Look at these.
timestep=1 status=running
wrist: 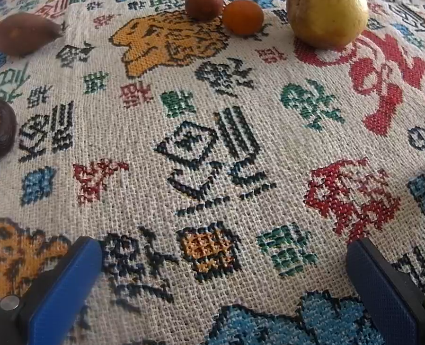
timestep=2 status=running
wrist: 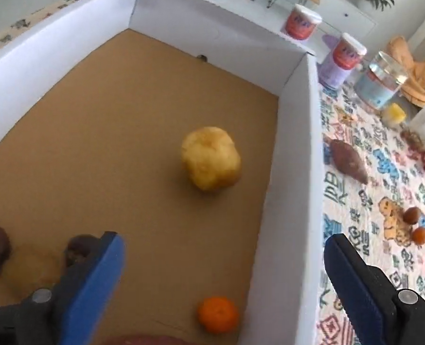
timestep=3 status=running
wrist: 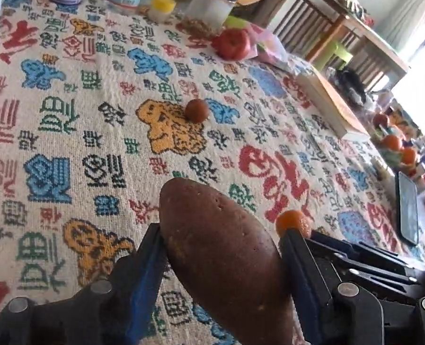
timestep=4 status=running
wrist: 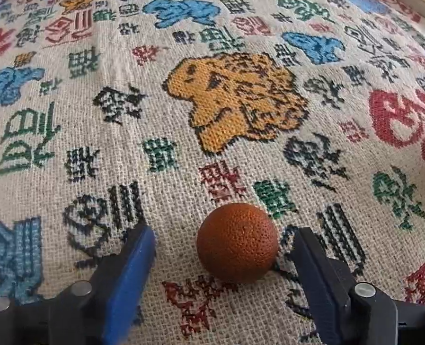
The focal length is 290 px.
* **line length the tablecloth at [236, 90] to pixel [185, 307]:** 13.3cm
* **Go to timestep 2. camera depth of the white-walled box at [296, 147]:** 30.5cm
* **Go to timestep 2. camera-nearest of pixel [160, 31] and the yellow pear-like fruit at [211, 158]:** The yellow pear-like fruit at [211, 158]
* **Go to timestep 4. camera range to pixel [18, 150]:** 14.9cm
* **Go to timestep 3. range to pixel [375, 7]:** 251.8cm
